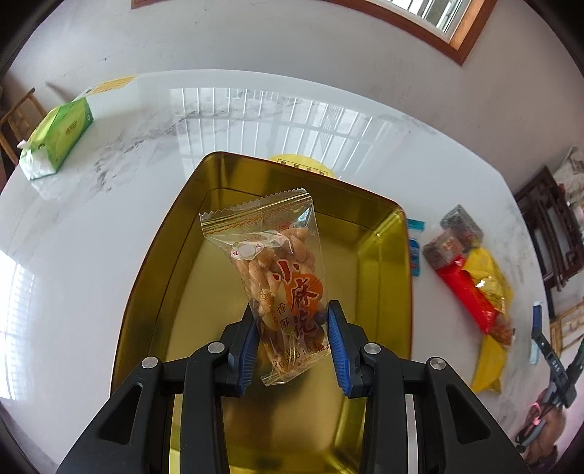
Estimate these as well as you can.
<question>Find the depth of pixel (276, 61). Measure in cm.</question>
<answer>72.0 cm</answer>
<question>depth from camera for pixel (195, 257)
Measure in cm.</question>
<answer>18.4 cm</answer>
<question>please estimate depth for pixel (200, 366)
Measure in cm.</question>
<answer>6.4 cm</answer>
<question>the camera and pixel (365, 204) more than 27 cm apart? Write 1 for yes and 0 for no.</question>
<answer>0</answer>
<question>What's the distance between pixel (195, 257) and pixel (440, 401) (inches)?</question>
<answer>7.6 in</answer>
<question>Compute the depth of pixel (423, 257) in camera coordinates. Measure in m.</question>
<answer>0.243 m</answer>
